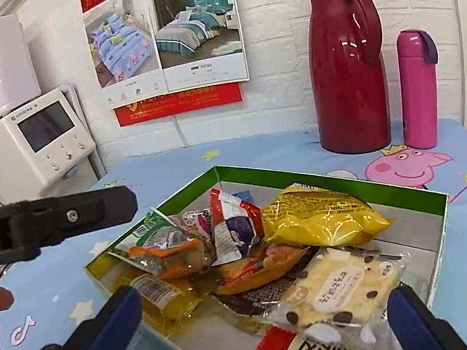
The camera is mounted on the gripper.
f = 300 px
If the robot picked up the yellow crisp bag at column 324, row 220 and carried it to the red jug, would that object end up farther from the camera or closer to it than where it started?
Farther.
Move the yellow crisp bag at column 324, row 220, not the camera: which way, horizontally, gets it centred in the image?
Left.
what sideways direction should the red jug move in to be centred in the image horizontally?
Left.
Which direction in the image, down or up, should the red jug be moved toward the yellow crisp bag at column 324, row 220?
Down.
